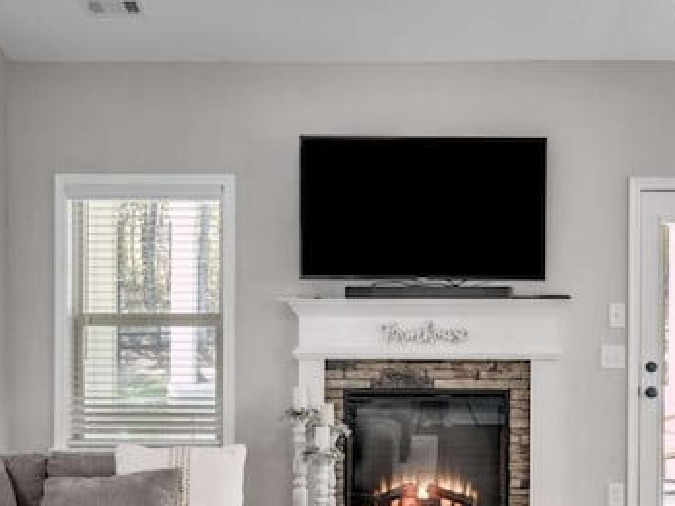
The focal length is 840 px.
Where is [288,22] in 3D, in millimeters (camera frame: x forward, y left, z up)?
(4433, 243, 1175)

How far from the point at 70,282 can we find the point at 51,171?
61 centimetres

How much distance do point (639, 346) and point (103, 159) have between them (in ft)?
10.2

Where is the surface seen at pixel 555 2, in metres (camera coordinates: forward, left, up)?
(4.15, -1.08, 1.23)

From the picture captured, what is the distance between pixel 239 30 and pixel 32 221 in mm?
1559

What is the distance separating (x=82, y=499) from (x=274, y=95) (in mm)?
2597

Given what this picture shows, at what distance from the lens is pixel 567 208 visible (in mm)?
4489

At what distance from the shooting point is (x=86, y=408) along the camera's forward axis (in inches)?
188

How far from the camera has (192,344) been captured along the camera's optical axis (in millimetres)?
4722

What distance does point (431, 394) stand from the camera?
4.53 meters

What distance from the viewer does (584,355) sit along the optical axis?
443 cm

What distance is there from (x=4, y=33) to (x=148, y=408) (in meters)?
2.12

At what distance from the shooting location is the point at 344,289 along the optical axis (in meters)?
4.61

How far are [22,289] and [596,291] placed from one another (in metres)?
3.15

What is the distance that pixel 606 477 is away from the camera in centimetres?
437

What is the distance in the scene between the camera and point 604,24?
14.0ft

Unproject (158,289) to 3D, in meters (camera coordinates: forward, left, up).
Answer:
(4.76, 0.98, -0.21)

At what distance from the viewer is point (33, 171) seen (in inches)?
190
